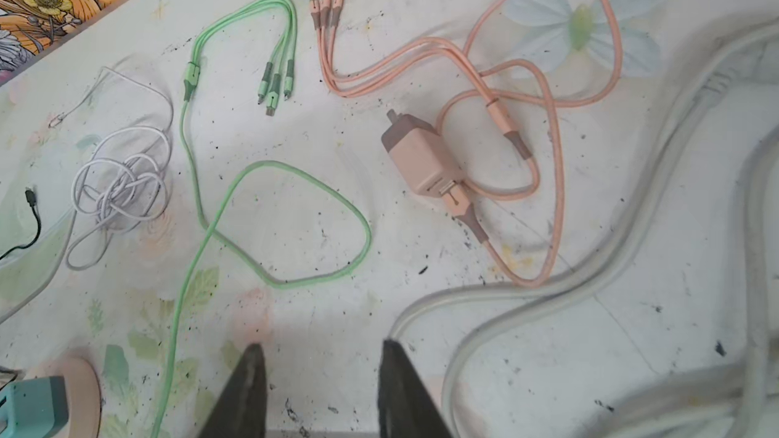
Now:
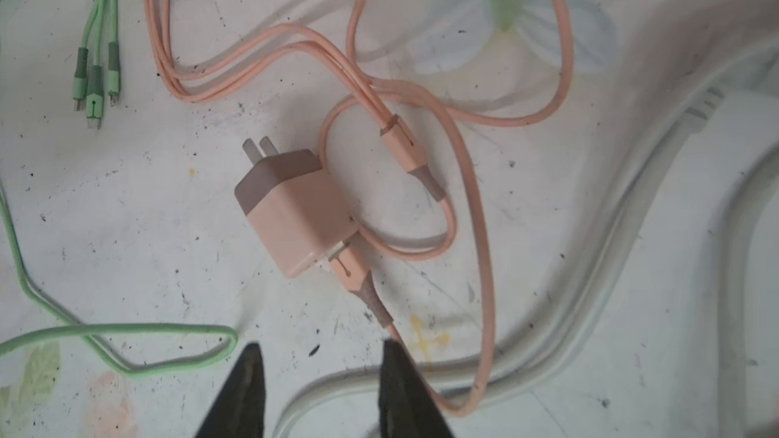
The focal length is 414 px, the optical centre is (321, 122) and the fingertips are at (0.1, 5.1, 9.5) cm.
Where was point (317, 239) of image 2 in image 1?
[440, 164]
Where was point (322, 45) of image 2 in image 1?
[448, 48]
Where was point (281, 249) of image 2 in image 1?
[412, 170]
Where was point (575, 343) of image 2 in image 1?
[628, 256]
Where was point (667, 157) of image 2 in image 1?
[693, 122]
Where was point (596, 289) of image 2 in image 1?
[642, 214]
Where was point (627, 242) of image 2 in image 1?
[664, 180]
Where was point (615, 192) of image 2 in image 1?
[657, 148]
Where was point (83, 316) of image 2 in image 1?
[242, 246]
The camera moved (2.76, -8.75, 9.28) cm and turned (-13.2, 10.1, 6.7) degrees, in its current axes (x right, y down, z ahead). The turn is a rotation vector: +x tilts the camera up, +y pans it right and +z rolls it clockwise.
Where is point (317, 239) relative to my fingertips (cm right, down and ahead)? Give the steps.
In image 1: (440, 164)
Lens distortion: small
Without the rotation = (440, 164) rotated by (13.2, -10.1, -6.7) degrees = (363, 59)
Parallax in y = 59 − 239 = -180 px
Pixels from centre = 59 − 122 = -63 px
Depth = (focal length × move down − pixels from centre × move ahead) ÷ parallax = (414 × (-8.75) − (-63) × 9.28) ÷ (-180) = (-3622.5 − (-584.64)) ÷ (-180) = -3037.86 ÷ (-180) = 16.9 cm
Right of the camera ≈ -0.2 cm
Down from the camera ≈ 4.4 cm
Offset = (right, down, depth) − fingertips = (-0.2, 4.4, 16.9) − (0.1, 5.1, 9.5) = (-0.3, -0.7, 7.4) cm
Between the fingers? no
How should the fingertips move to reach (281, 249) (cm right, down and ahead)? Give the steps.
In image 1: (412, 170)
Lens distortion: small
Without the rotation = (412, 170) rotated by (13.2, -10.1, -6.7) degrees = (337, 68)
Parallax in y = 68 − 249 = -181 px
Pixels from centre = 68 − 122 = -54 px
Depth = (focal length × move down − pixels from centre × move ahead) ÷ parallax = (414 × (-8.75) − (-54) × 9.28) ÷ (-181) = (-3622.5 − (-501.12)) ÷ (-181) = -3121.38 ÷ (-181) = 17.2 cm
Right of the camera ≈ -1.7 cm
Down from the camera ≈ 4.9 cm
Offset = (right, down, depth) − fingertips = (-1.7, 4.9, 17.2) − (0.1, 5.1, 9.5) = (-1.8, -0.2, 7.7) cm
Between the fingers? no
